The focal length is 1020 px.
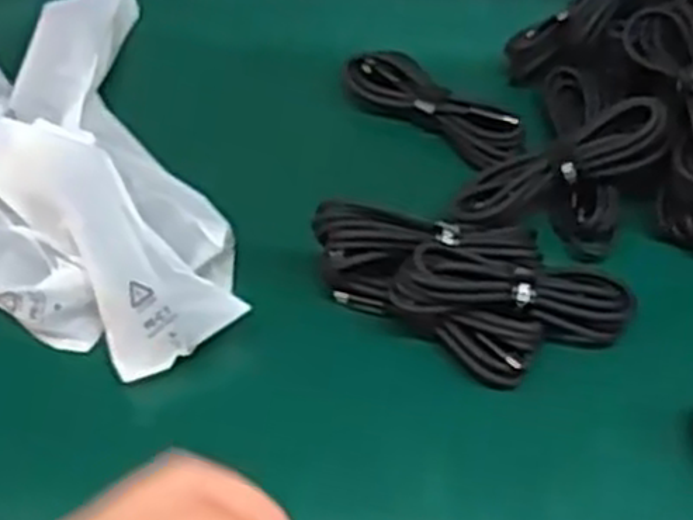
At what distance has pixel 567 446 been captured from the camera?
440 mm

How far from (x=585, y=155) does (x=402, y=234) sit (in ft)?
0.324

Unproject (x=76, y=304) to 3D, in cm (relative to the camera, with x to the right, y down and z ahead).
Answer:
(-12.2, 2.1, 47.9)

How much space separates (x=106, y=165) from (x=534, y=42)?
23.4 centimetres

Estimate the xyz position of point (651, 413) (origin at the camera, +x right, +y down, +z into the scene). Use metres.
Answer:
(0.138, 0.069, 0.447)

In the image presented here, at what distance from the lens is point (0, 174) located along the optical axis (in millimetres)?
514

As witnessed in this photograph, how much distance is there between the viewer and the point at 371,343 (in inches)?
18.76

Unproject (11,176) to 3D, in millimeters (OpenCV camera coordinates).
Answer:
(-159, -39, 512)

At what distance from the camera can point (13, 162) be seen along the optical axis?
511 millimetres

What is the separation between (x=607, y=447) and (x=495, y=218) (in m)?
0.124

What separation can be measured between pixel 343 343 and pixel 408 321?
0.032m

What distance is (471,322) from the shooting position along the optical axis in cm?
45.9

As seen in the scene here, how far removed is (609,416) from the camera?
449mm

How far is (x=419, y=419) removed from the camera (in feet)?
1.490

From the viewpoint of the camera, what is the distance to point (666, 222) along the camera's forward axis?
49.5cm

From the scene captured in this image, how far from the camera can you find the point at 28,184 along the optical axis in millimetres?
505
